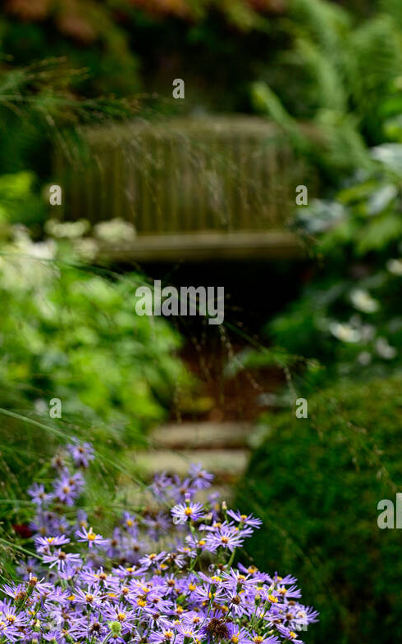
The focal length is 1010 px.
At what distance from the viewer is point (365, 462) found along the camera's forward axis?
324 centimetres

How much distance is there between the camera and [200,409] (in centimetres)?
340

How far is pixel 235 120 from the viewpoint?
28.3 feet

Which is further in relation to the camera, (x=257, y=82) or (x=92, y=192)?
(x=257, y=82)

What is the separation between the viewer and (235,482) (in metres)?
3.05

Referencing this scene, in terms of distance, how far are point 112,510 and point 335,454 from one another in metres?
1.42

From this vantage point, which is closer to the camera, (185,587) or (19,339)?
(185,587)

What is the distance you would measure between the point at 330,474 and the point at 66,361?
3.78 ft

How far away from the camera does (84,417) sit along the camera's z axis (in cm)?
263

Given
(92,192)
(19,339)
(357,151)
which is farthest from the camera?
(92,192)

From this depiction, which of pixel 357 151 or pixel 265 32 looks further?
pixel 265 32

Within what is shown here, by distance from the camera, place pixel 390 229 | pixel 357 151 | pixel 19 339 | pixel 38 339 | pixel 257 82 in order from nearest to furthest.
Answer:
pixel 19 339 → pixel 38 339 → pixel 390 229 → pixel 357 151 → pixel 257 82

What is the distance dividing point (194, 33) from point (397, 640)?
780cm

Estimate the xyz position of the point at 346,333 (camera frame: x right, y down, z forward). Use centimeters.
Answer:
(71, 5, 493)

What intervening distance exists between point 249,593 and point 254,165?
20.8 ft

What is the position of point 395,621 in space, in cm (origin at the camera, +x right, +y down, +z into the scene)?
(59, 92, 308)

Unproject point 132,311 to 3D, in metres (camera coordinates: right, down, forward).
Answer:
(-0.31, -0.05, 4.57)

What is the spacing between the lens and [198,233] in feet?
25.0

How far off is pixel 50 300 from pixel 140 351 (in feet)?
2.39

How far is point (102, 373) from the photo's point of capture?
4.63 meters

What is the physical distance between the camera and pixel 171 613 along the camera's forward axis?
163 centimetres

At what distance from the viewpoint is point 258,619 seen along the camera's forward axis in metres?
1.62

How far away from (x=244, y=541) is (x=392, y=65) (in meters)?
5.79
